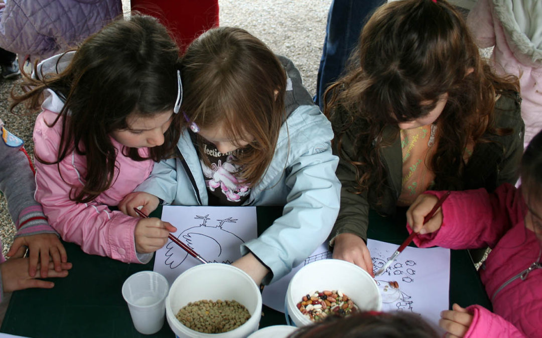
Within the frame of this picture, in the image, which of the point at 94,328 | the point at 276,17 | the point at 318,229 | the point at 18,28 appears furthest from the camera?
the point at 276,17

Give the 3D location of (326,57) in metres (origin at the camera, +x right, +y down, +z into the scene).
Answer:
(0.24, -0.48, 1.92)

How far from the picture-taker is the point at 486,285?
0.81 metres

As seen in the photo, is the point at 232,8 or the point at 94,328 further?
the point at 232,8

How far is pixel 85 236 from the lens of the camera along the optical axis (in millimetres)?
835

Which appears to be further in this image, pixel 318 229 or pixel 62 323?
pixel 318 229

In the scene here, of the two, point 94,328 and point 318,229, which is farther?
point 318,229

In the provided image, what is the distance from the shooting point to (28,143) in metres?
2.03

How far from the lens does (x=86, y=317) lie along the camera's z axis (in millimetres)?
723

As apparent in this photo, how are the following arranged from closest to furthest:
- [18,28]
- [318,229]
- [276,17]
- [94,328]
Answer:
[94,328], [318,229], [18,28], [276,17]

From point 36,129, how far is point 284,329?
0.61m

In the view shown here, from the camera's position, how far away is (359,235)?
0.87 m

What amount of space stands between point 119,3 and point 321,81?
0.89m

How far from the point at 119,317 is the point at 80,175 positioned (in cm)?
32

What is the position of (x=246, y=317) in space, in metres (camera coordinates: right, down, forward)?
(-0.04, 0.22, 0.66)

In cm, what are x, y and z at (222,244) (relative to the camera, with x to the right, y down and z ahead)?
(-9, 15, 87)

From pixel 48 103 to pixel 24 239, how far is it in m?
0.28

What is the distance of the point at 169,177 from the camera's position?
101 cm

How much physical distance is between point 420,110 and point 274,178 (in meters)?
0.32

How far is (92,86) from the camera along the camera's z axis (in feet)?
2.43

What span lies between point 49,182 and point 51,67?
9.2 inches

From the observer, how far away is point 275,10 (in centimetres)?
306

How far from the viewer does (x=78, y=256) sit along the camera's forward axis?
2.74ft
